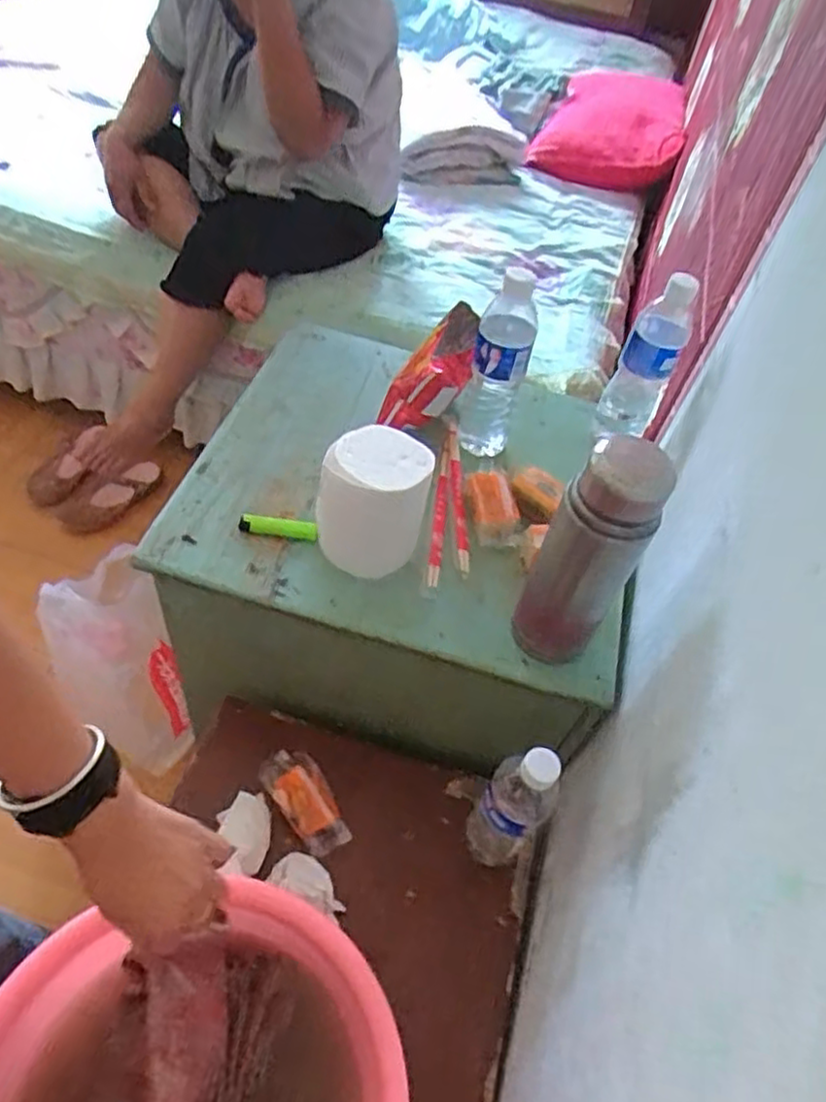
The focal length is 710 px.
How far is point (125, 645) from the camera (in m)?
1.100
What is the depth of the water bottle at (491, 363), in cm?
79.9
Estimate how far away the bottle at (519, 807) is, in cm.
69.4
